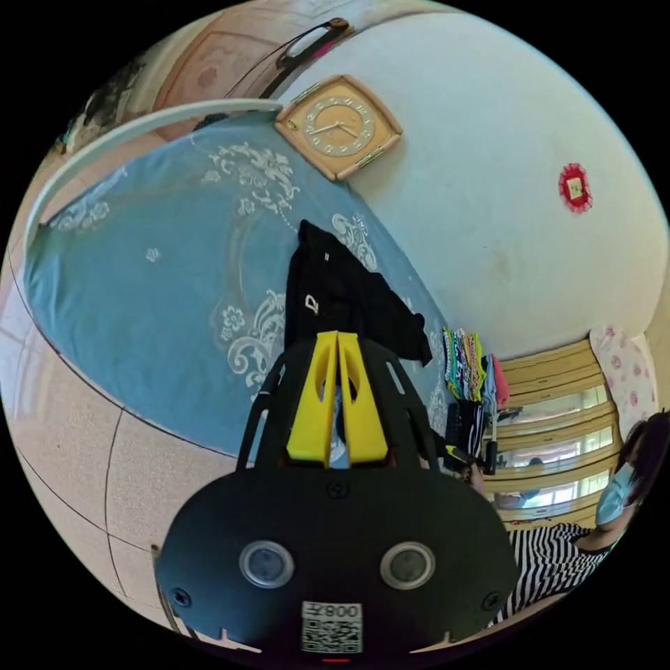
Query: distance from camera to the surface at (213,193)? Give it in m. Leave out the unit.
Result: 0.298
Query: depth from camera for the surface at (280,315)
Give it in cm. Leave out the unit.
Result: 37.9
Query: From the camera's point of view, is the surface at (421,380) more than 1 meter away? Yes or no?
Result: no
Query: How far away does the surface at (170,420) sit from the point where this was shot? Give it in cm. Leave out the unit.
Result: 20.4
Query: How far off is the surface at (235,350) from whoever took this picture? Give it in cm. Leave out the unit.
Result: 30.1
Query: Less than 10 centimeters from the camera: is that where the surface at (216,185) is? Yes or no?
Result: no
